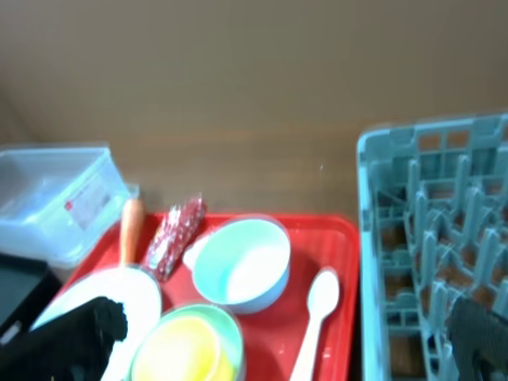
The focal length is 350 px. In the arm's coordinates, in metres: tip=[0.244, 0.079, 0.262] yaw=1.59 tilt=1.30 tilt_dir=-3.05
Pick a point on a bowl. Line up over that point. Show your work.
Bowl: pixel (241, 268)
Spot straight below the gripper: below the picture
Offset right in the picture ~ -0.123 m
Offset up in the picture ~ 0.227 m
Picture right, in the arm's axes = (cos(yaw), sin(yaw)) = (cos(1.59), sin(1.59)) = (-0.019, 1.000)
Picture up, in the arm's axes = (-sin(yaw), cos(yaw)) = (-1.000, -0.019)
Move = offset right * picture right + offset up * picture up = -0.123 * (-0.019, 1.000) + 0.227 * (-1.000, -0.019) = (-0.225, -0.127) m
Target = tip + move = (0.244, 0.079) + (-0.225, -0.127) = (0.019, -0.048) m
Distance to move = sqrt((-0.225)**2 + (-0.127)**2) = 0.258 m
Lined up to begin with (within 0.02 m)? 0.258 >= 0.02, so no
